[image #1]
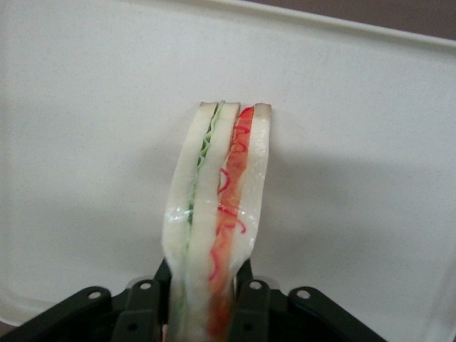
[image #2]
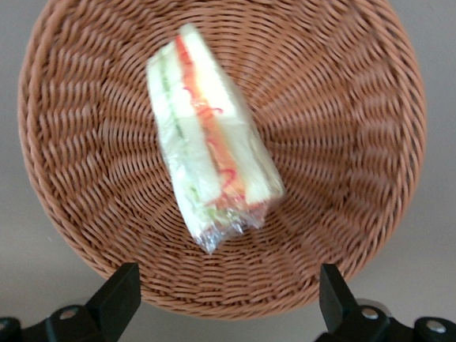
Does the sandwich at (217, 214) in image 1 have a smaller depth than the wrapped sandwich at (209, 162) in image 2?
yes
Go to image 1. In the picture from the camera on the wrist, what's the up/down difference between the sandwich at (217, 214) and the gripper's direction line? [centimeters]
up by 3.9 centimetres
